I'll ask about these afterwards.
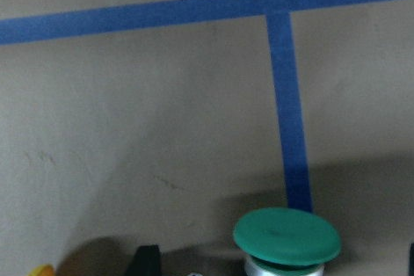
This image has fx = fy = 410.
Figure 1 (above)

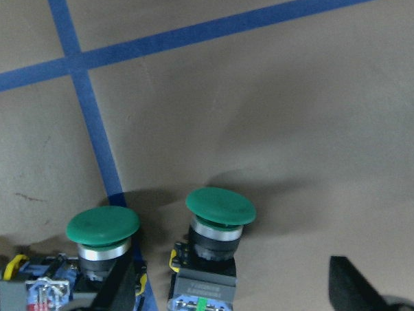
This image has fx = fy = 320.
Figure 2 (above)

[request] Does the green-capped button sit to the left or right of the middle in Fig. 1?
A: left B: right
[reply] B
